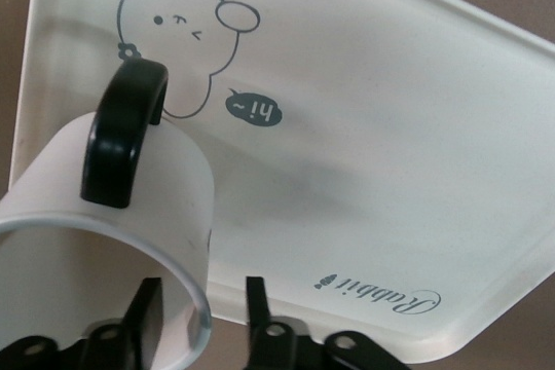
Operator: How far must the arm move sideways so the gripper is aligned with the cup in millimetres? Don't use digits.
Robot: Left by seventy-three millimetres.
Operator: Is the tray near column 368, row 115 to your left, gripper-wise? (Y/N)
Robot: N.
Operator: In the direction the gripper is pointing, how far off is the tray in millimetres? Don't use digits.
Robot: Thirty-seven millimetres.
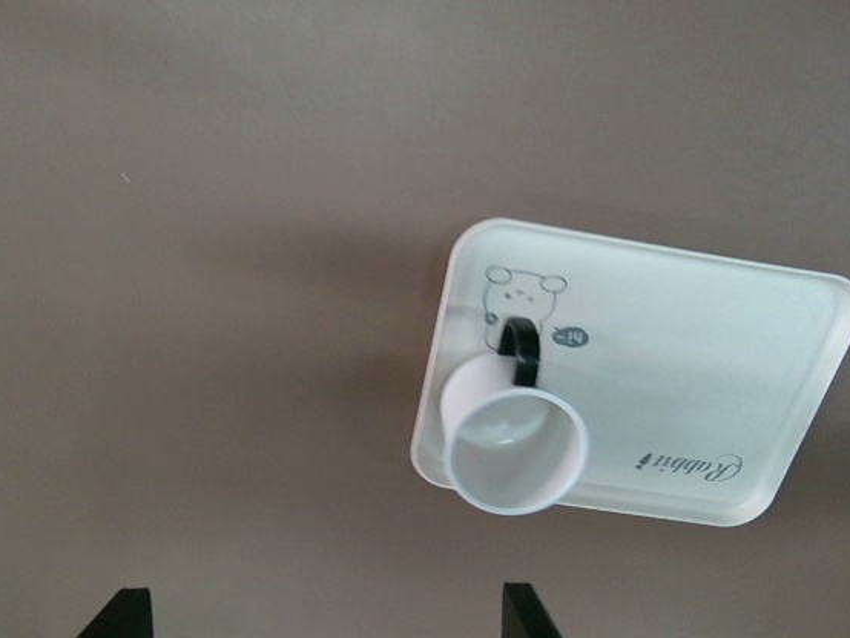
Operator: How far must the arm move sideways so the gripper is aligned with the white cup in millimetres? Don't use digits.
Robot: Right by one hundred twenty-five millimetres.
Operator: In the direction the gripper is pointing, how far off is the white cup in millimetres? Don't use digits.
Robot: Three hundred four millimetres.
